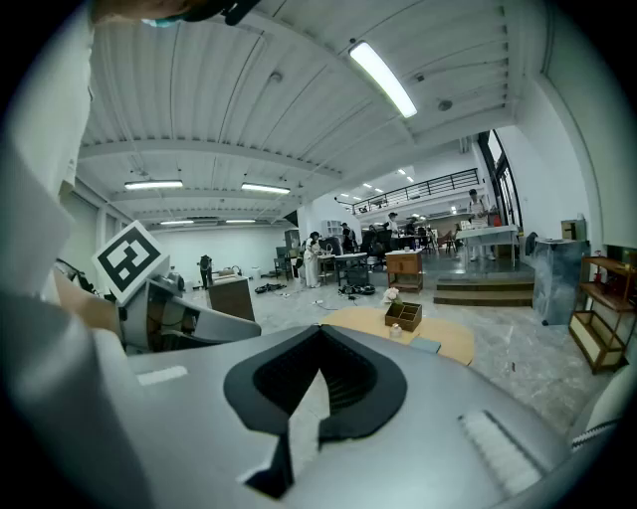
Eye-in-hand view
Question: distance camera point (415, 136)
Answer in m.
Answer: 1.98

Question: What's the distance from my viewpoint to point (227, 200)? Answer in m.
Answer: 4.04

Question: depth check: point (292, 239) beyond point (260, 198)?
Answer: yep

Question: Identify whichever of point (365, 275) and point (352, 307) lies farther from the camera.
Answer: point (365, 275)

